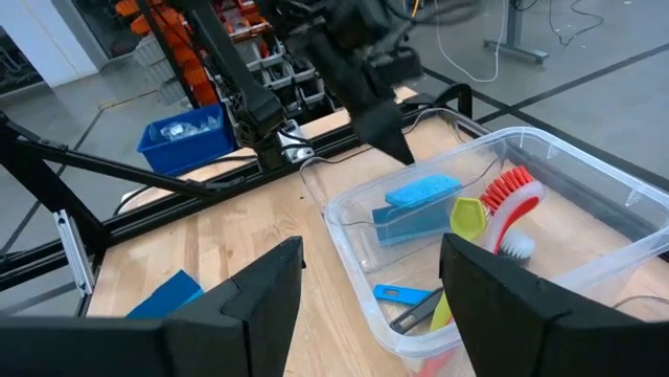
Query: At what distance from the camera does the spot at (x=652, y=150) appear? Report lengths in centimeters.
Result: Along the camera's viewing axis, the spot at (x=652, y=150) is 165.8 centimeters out.
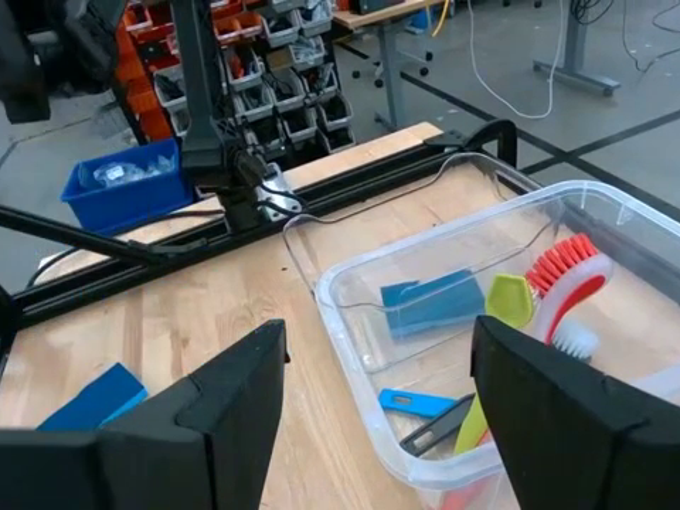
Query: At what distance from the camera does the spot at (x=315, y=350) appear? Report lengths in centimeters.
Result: Along the camera's viewing axis, the spot at (x=315, y=350) is 50.0 centimeters out.
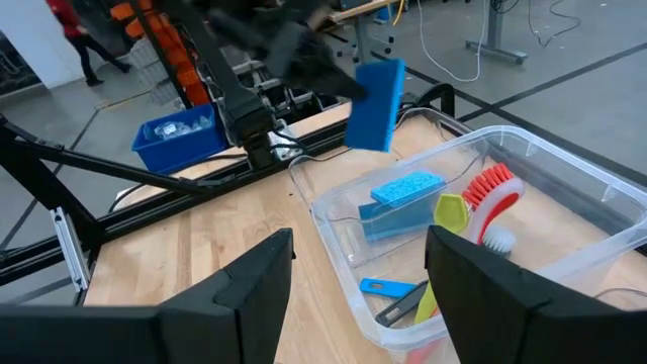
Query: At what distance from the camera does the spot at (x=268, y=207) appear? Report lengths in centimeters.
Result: Along the camera's viewing axis, the spot at (x=268, y=207) is 61.1 centimeters out.
